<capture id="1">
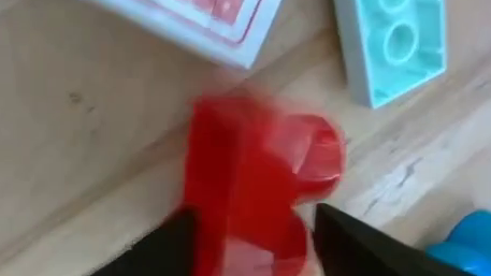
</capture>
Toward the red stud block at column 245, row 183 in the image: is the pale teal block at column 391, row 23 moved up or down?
down
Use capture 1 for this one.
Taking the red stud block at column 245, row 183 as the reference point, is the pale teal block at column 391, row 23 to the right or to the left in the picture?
right
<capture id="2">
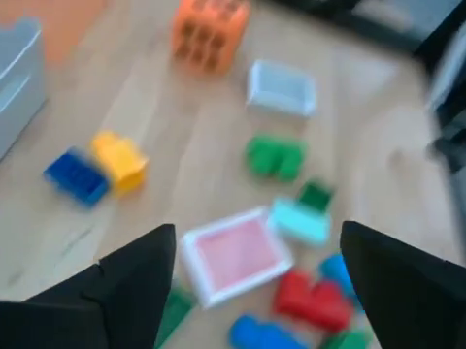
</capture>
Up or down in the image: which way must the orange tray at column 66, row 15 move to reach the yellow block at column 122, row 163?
down
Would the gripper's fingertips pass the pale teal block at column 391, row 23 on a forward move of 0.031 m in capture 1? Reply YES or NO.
YES
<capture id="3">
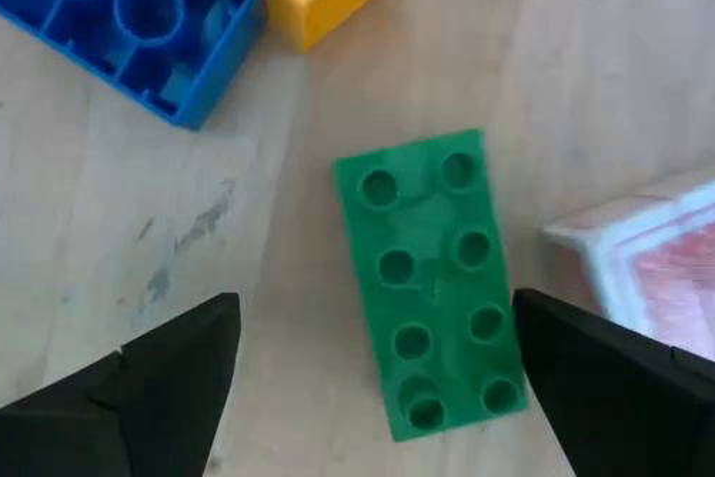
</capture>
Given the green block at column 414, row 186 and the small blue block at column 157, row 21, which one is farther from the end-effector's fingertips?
the small blue block
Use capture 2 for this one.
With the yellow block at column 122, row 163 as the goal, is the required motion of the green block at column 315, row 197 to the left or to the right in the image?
left
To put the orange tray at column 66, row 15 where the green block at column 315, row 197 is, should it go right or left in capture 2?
right
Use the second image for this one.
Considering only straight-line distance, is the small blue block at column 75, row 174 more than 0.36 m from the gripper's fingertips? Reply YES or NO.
NO
